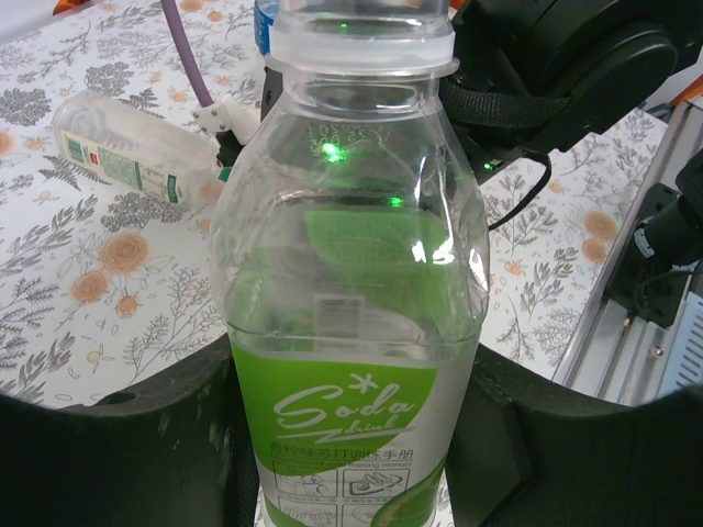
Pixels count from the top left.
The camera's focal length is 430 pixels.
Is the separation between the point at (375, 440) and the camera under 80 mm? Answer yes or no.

no

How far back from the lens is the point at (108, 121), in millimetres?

391 mm

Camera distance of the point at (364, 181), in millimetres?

84 mm

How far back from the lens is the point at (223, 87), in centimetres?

51.7 cm

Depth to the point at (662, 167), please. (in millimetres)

561 mm

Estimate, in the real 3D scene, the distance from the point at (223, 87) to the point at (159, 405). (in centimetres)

52.0 cm

